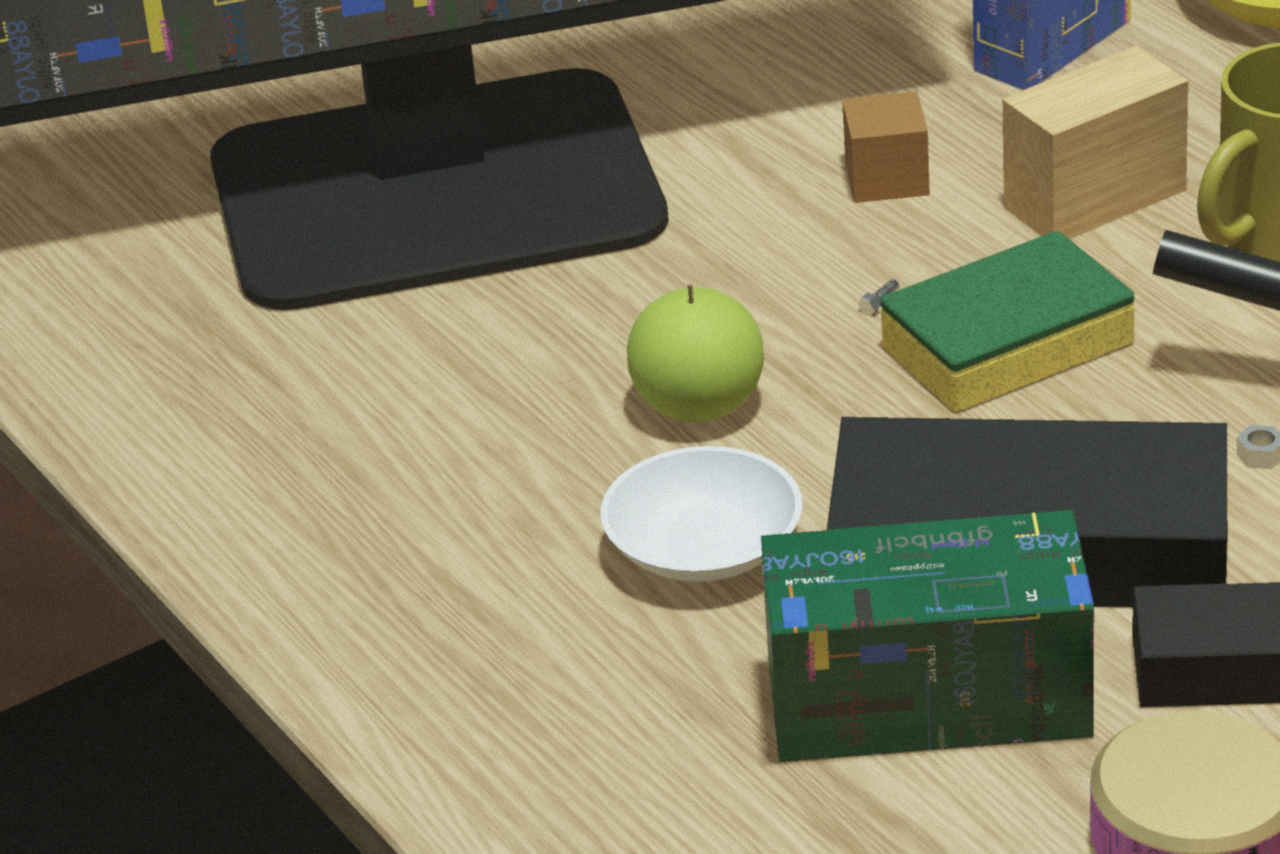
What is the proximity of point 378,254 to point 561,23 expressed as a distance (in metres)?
0.150

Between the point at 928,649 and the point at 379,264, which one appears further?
the point at 379,264

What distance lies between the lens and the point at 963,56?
204.9 cm

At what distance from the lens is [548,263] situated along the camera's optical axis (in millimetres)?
1917

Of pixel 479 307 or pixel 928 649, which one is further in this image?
pixel 479 307

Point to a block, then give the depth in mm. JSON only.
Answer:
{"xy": [1095, 143], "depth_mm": 1878}

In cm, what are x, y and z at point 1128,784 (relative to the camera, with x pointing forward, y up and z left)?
(152.5, -14.3, -19.6)

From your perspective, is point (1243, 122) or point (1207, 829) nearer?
point (1207, 829)

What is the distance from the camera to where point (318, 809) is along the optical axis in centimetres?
251.9

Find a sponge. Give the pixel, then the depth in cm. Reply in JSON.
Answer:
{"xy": [1007, 320], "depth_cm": 179.7}

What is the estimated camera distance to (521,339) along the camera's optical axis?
1.865 meters

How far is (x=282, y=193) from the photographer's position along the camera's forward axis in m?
1.968

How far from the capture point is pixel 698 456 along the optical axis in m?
1.743

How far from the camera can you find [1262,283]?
175.3 centimetres

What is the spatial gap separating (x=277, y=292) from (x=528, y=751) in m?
0.368

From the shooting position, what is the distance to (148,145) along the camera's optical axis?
2034 millimetres

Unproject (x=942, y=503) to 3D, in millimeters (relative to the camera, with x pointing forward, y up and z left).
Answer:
(1671, -34, -133)

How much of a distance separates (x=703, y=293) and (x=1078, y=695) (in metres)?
0.304

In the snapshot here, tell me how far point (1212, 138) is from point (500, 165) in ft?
1.208
